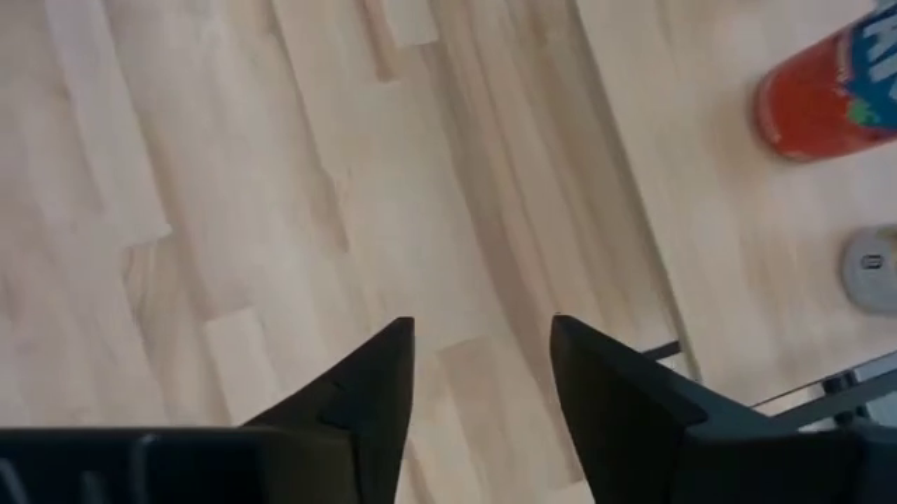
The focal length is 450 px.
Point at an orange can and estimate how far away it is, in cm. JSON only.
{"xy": [827, 95], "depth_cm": 22.6}
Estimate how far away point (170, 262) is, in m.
0.379
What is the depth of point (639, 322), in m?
0.417
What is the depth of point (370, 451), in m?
0.065
